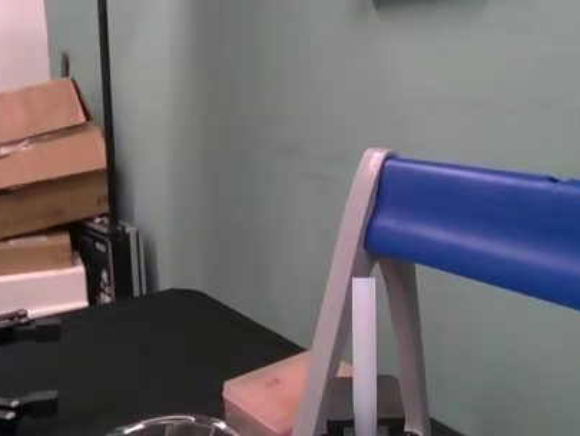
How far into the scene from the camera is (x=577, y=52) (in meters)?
0.646

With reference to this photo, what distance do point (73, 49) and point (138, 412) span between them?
203.2cm

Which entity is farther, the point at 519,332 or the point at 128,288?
the point at 128,288

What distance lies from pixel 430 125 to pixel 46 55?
224.3 cm

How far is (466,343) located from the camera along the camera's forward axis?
836 mm

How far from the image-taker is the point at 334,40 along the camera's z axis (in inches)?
39.48

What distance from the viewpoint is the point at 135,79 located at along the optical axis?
69.94 inches

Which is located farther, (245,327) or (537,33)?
(245,327)

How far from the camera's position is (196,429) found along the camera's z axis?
0.352 metres

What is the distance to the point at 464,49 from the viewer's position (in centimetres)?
77.7

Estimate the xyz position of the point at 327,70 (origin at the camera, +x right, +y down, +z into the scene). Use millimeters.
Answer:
(69, -271, 1029)

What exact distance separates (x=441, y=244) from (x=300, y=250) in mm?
822

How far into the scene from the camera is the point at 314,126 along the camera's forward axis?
1082mm

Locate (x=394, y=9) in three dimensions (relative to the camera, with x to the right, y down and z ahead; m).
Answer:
(0.167, -0.333, 0.876)

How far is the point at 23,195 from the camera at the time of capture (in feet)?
5.950

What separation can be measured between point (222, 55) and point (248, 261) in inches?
19.35

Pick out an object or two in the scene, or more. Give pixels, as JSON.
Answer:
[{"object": "stirring rod", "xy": [364, 334]}]

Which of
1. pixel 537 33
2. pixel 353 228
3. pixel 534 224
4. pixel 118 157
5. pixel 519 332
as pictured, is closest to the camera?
pixel 534 224
